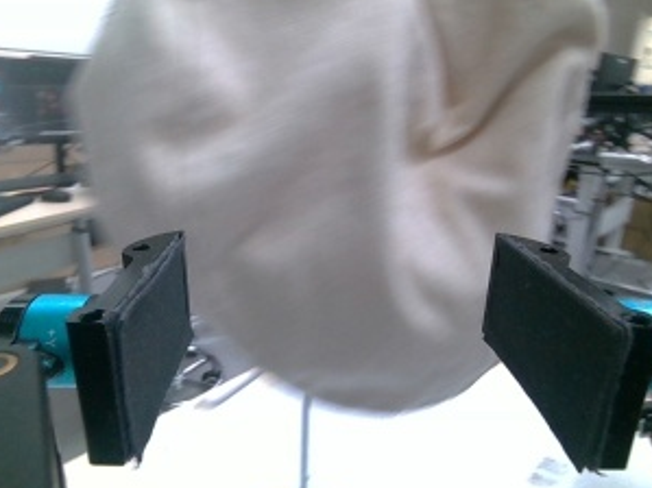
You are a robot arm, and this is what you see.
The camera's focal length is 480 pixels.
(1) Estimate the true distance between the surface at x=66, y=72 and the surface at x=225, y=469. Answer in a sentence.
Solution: They're about 1810 mm apart.
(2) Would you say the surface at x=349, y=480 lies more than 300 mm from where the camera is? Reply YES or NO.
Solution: YES.
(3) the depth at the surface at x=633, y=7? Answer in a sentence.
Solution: The surface at x=633, y=7 sits about 4111 mm away.
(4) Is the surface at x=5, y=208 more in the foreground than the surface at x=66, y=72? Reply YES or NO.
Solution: YES.
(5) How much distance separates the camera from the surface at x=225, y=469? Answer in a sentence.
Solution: That's 468 mm.
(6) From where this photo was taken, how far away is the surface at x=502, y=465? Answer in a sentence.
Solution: It's about 497 mm away.
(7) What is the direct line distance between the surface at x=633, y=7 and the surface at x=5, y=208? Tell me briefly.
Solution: approx 4851 mm
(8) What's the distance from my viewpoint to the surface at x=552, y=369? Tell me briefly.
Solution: About 88 mm.
